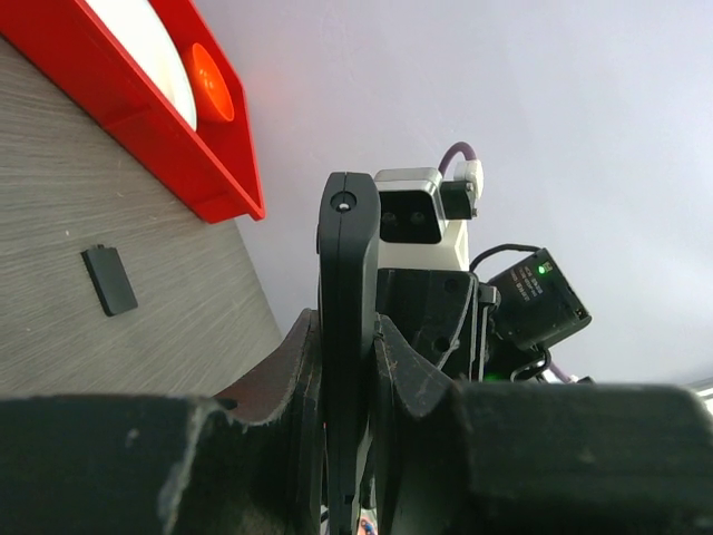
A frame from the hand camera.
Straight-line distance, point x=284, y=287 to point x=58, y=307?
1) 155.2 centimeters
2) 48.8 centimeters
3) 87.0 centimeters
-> 2)
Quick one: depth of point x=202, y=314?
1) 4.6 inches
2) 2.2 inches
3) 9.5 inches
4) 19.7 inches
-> 4)
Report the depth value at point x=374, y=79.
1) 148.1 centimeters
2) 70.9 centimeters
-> 2)
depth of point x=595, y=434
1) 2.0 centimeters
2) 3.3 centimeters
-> 2)
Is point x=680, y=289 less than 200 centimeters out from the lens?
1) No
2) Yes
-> 2)
